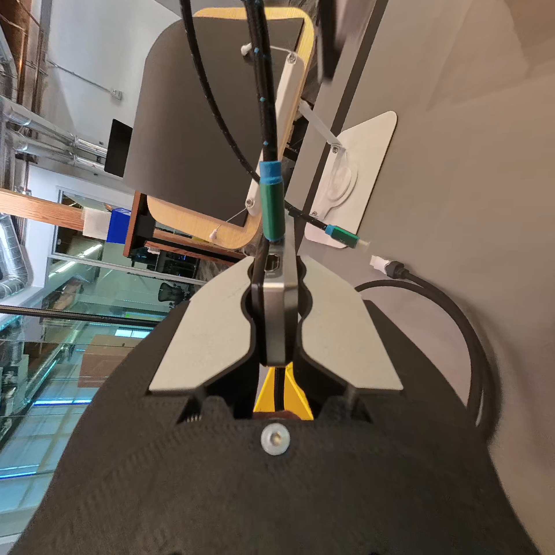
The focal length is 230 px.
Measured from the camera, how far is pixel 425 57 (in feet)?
1.095

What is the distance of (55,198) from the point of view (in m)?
3.118

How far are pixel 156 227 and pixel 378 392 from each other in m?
4.633

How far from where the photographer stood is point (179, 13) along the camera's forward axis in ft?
11.501

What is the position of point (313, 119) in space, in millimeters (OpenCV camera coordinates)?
(60, -261, 385)

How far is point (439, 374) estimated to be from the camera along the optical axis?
6.6 centimetres

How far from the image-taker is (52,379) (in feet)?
15.281

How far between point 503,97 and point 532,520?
0.368 metres

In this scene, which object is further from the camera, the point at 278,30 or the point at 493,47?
the point at 278,30

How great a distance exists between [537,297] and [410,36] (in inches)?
17.07

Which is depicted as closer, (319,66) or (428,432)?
(428,432)

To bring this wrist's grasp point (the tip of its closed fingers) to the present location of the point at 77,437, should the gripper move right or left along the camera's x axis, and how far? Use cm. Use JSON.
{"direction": "left", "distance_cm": 4.5}

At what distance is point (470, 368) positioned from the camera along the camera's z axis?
0.711ft

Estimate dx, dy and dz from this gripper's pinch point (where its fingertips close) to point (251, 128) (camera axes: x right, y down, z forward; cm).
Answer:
(-3.9, -20.8, 20.0)

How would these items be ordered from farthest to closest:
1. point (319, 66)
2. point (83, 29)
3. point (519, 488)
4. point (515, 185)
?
point (83, 29)
point (515, 185)
point (519, 488)
point (319, 66)

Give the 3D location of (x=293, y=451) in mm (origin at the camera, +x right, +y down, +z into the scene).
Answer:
(3, 35, 47)

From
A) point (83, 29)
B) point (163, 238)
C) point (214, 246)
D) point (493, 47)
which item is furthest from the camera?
point (83, 29)

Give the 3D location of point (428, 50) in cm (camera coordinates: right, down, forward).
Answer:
(21.5, -32.4, 33.2)

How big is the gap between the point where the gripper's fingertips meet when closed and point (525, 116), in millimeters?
282

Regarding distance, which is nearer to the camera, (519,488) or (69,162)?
(519,488)

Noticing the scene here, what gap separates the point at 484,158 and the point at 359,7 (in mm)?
241

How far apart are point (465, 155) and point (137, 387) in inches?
13.97

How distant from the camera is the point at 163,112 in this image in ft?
1.362

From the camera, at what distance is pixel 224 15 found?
35.1 cm

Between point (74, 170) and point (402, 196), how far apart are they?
4.798 m

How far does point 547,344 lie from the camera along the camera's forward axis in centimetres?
17.8

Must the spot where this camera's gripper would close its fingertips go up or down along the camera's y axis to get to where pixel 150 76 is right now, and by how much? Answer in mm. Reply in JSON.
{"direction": "up", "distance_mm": 370}
